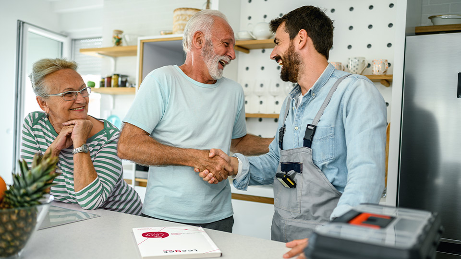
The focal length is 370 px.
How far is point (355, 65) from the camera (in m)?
2.674
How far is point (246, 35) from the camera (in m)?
3.045
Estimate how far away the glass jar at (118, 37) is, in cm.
419.5
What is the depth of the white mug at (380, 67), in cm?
260.2
